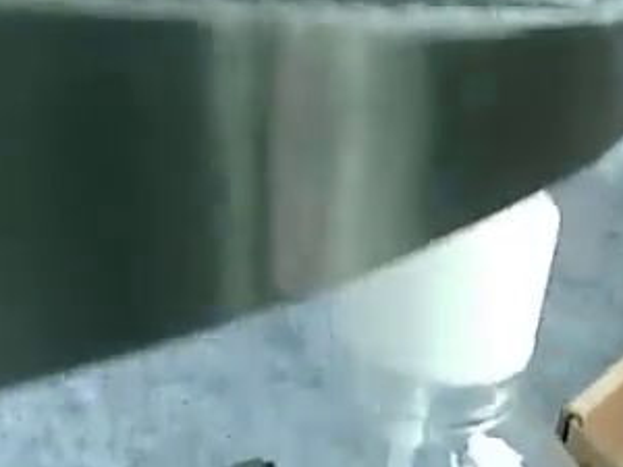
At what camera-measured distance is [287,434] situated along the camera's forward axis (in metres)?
0.281

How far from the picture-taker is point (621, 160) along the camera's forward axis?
368mm

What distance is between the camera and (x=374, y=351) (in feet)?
0.309

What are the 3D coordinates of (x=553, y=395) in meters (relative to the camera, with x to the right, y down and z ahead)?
(0.076, 0.051, 0.286)

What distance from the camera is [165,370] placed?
301 mm

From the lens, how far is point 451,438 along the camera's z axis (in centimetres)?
9.7

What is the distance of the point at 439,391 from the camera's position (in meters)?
0.096

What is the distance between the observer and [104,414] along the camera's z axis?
0.954 feet

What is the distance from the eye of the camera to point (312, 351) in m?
0.304

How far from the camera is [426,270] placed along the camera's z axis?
88 mm

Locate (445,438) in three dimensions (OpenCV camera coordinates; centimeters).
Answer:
(1.4, 2.2, 9.7)
